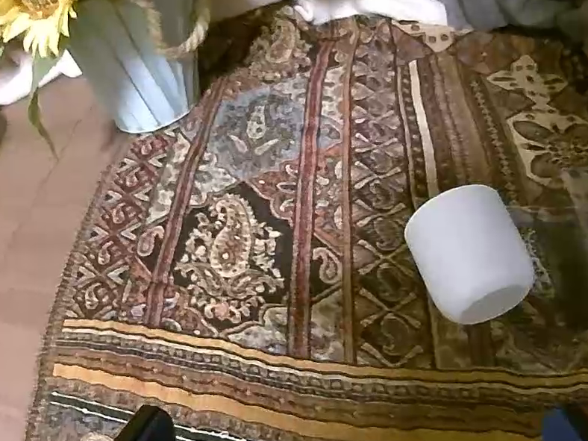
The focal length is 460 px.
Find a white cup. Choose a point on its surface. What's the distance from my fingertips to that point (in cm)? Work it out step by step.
Where the fingertips would meet: pixel (359, 398), depth ≈ 13.1 cm
White cup: pixel (470, 253), depth ≈ 25.0 cm
Ahead = object depth − fingertip depth = 25.0 − 13.1 = 11.9 cm
Right of the fingertips ≈ 6.2 cm
Down from the fingertips ≈ -4.9 cm
Distance = √(ahead² + right² + down²) = √(11.9² + 6.2² + (-4.9)²) = 14.3 cm
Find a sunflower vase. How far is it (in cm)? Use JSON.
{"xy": [142, 88], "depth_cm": 35.3}
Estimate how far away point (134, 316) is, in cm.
28.8
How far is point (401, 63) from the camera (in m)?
0.45
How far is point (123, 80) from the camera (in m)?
0.34
